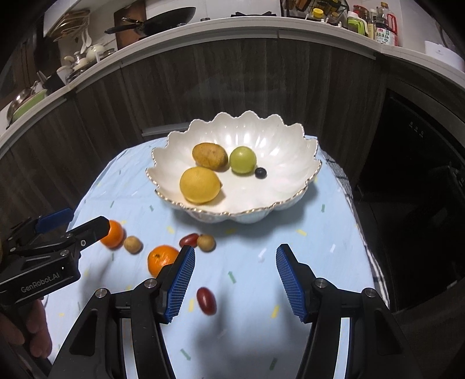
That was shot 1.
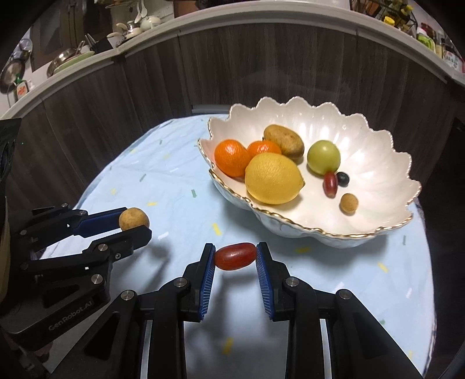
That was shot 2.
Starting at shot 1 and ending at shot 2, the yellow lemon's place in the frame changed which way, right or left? Right
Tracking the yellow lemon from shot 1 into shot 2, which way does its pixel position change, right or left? Right
